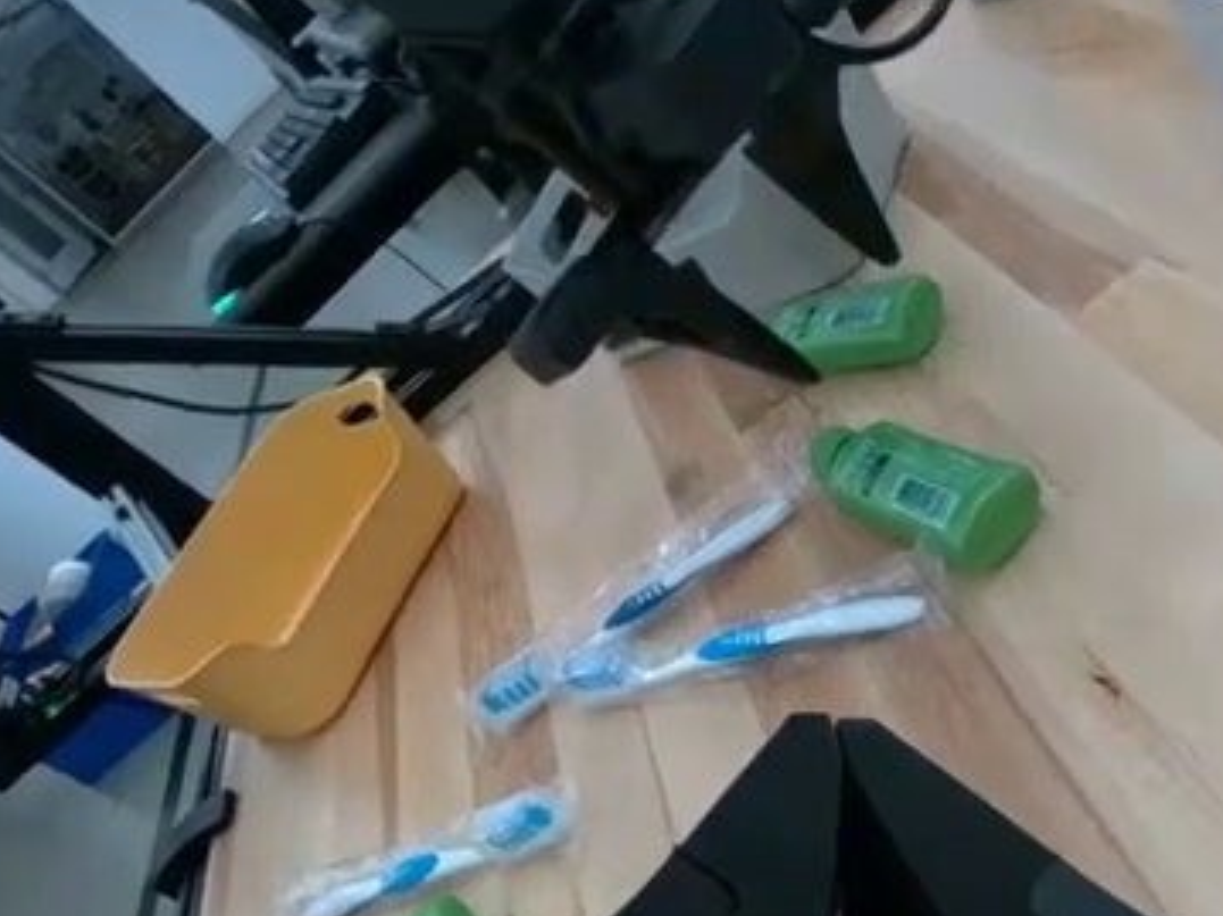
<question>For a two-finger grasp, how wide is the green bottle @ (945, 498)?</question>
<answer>36 mm.</answer>
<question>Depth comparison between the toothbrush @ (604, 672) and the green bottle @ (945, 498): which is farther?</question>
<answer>The toothbrush.</answer>
